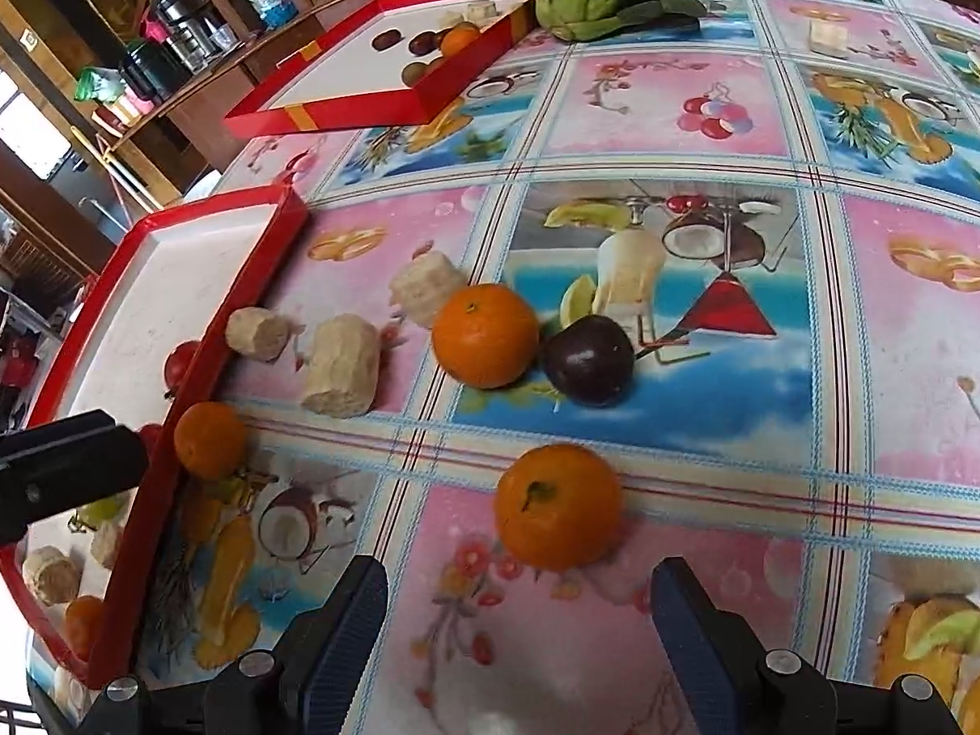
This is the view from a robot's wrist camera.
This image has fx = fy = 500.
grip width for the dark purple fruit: 0.03 metres.
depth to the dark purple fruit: 0.15 metres.
